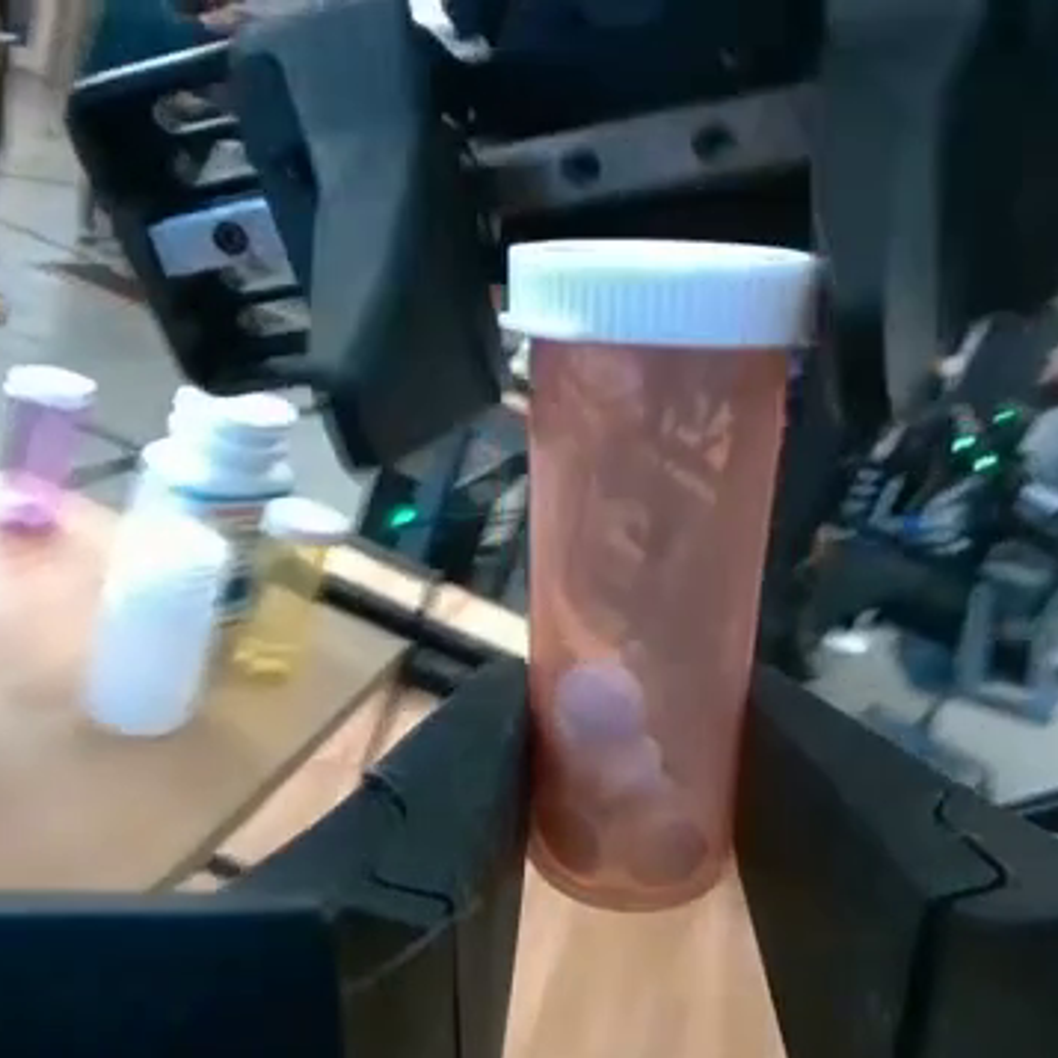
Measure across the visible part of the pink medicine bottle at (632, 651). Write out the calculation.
Actual size ≈ 6.3 cm
Edge pixels: (613, 908), (664, 243)
Apparent size = √((664 − 613)² + (908 − 243)²) = 667 px
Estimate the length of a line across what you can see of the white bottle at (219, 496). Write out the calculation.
Actual size ≈ 4.2 cm
Edge pixels: (144, 468), (261, 512)
Apparent size = √((261 − 144)² + (512 − 468)²) = 125 px
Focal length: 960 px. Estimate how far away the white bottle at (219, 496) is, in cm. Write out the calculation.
Depth = focal length × actual size ÷ apparent size = 960 × 4.2 ÷ 125 = 32.3 cm
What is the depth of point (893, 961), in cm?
6.4
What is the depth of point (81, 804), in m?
0.253
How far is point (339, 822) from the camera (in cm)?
6.8
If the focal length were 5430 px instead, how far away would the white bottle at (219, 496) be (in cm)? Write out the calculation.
Depth = focal length × actual size ÷ apparent size = 5430 × 4.2 ÷ 125 = 182.4 cm
